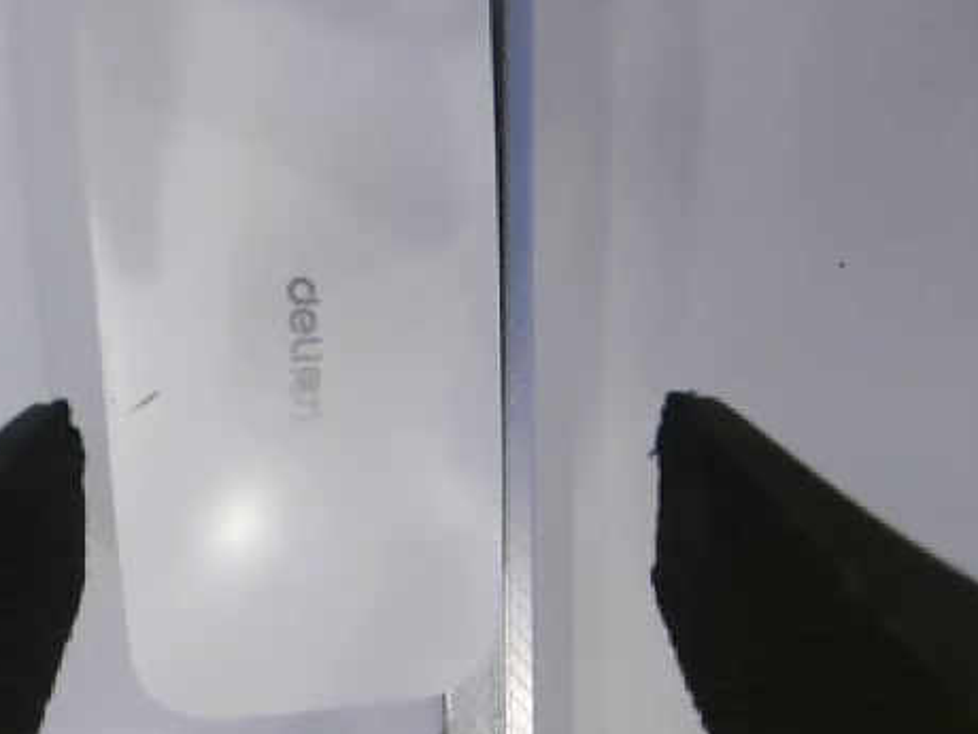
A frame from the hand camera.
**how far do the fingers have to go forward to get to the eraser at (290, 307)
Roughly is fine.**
4 centimeters

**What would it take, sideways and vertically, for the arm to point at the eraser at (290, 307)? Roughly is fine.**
1 centimeter to the left, 0 centimeters up

